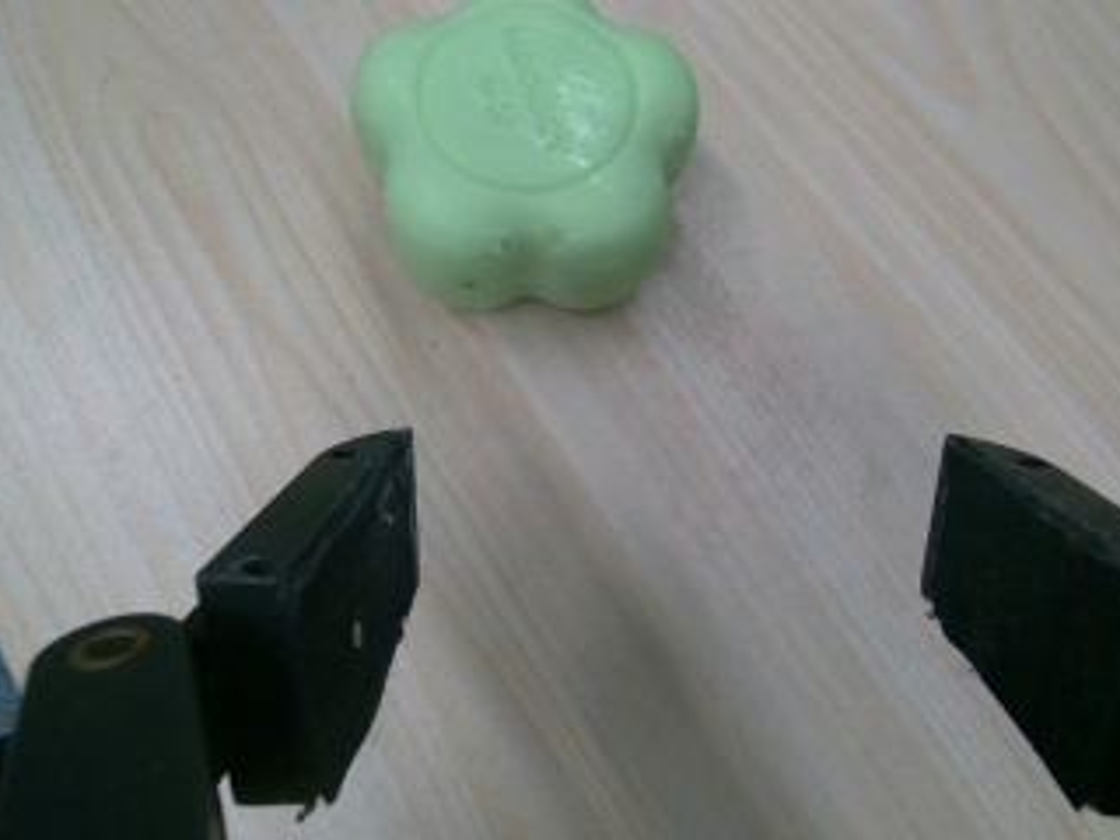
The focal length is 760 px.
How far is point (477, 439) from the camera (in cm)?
15.5
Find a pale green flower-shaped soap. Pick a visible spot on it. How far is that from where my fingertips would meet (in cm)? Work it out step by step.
Where the fingertips would meet: pixel (657, 463), depth ≈ 11.2 cm
Pale green flower-shaped soap: pixel (523, 103), depth ≈ 13.3 cm
Ahead = object depth − fingertip depth = 13.3 − 11.2 = 2.1 cm
Right of the fingertips ≈ -2.2 cm
Down from the fingertips ≈ -6.2 cm
Distance = √(ahead² + right² + down²) = √(2.1² + (-2.2)² + (-6.2)²) = 6.9 cm
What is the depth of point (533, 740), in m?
0.14
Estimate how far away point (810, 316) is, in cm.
16.7
